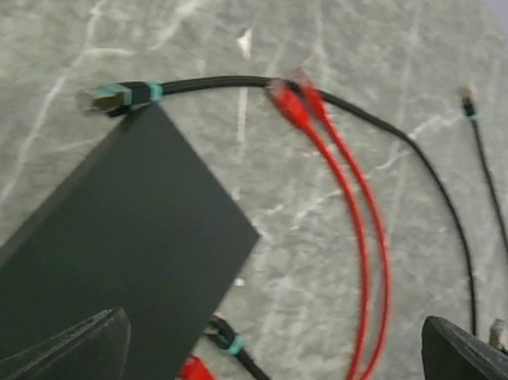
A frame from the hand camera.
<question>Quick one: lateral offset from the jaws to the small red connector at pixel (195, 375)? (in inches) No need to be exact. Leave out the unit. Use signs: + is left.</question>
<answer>2</answer>
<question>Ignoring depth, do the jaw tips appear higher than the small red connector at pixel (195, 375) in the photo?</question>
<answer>yes</answer>
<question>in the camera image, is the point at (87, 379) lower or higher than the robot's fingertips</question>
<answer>lower</answer>
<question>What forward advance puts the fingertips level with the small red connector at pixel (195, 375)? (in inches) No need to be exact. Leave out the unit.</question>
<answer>2</answer>
